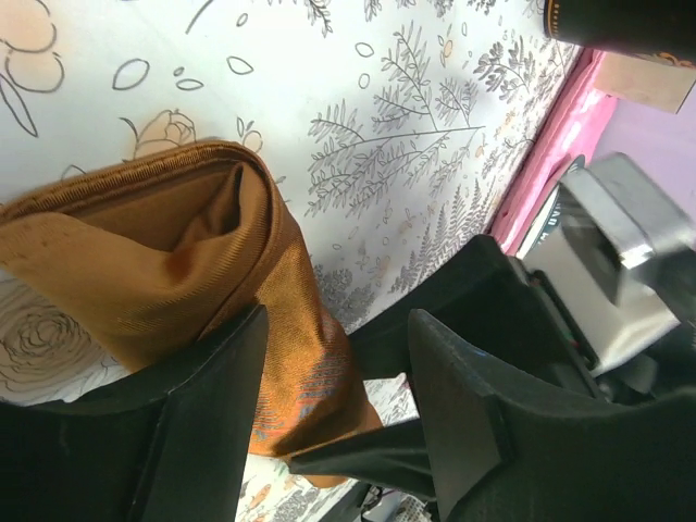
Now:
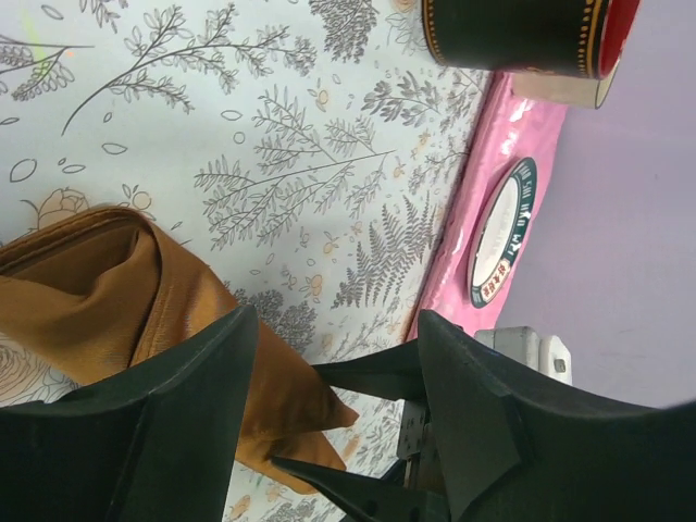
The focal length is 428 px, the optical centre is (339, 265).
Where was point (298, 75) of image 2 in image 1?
[435, 15]
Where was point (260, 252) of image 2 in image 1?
[347, 224]
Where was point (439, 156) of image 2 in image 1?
[514, 139]
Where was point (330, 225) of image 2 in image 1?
[411, 202]
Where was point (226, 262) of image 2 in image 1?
[315, 232]
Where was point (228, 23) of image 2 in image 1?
out of view
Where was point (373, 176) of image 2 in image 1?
[460, 152]
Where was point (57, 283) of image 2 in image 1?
[145, 239]
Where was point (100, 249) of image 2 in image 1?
[201, 200]
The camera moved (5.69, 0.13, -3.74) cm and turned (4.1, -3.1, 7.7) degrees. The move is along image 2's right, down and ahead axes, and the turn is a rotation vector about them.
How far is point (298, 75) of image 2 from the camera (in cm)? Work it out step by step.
Match in image 1: (435, 15)
Lens distortion: small
Corrected for the turn = (435, 15) rotated by (-4.1, 3.1, -7.7) degrees = (424, 40)
Parallax in x = 424 − 298 = 126 px
Pixels from centre = 424 − 339 = 85 px
Depth = (focal length × move right − pixels from centre × move ahead) ÷ parallax = (428 × 5.69 − 85 × (-3.74)) ÷ 126 = (2435.32 − (-317.9)) ÷ 126 = 2753.22 ÷ 126 = 21.9 cm
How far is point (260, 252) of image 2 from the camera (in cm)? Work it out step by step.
Match in image 1: (347, 224)
Lens distortion: small
Corrected for the turn = (347, 224) rotated by (-4.1, 3.1, -7.7) degrees = (367, 252)
Parallax in x = 367 − 260 = 107 px
Pixels from centre = 367 − 339 = 28 px
Depth = (focal length × move right − pixels from centre × move ahead) ÷ parallax = (428 × 5.69 − 28 × (-3.74)) ÷ 107 = (2435.32 − (-104.72)) ÷ 107 = 2540.04 ÷ 107 = 23.7 cm
